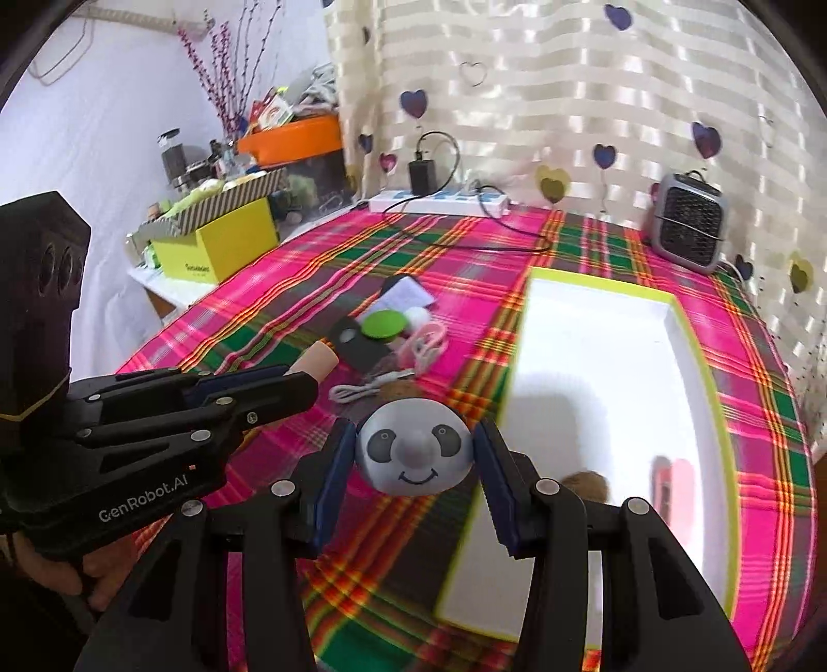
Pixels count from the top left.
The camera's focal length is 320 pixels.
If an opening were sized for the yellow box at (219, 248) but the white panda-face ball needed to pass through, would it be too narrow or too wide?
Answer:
Too wide
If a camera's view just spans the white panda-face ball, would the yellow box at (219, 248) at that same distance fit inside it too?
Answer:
No
